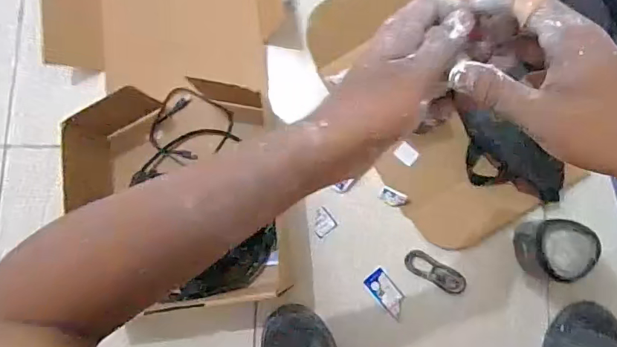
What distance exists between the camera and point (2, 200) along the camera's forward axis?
0.82 meters

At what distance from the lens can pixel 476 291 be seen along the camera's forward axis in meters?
0.66

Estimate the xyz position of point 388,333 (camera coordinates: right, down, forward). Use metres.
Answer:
(0.119, 0.236, 0.677)

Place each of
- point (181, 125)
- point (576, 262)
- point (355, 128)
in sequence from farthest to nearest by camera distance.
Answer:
1. point (181, 125)
2. point (576, 262)
3. point (355, 128)

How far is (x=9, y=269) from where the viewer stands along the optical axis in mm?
308

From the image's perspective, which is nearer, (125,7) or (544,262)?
(544,262)

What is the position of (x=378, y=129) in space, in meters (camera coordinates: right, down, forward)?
(0.044, -0.027, 0.287)

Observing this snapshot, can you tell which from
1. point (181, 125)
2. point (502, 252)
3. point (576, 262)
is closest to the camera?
point (576, 262)

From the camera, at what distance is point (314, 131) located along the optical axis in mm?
287

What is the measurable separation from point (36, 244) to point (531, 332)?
0.60 metres

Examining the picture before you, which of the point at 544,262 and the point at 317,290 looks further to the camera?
the point at 317,290

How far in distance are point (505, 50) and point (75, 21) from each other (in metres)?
0.71

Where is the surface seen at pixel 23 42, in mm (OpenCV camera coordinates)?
(-493, -229, 859)

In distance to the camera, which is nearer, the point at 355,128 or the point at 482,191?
the point at 355,128

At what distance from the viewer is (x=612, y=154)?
0.805 ft

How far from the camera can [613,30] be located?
23.01 inches

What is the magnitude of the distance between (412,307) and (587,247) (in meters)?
0.26

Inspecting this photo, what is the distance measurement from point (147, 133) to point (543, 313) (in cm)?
66.2

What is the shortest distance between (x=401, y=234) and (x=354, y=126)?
437 millimetres

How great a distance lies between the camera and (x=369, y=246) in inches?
27.46

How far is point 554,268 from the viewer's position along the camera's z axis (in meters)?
0.54

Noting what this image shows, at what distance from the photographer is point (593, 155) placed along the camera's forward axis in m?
0.25

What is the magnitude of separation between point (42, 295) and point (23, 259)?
0.087 ft
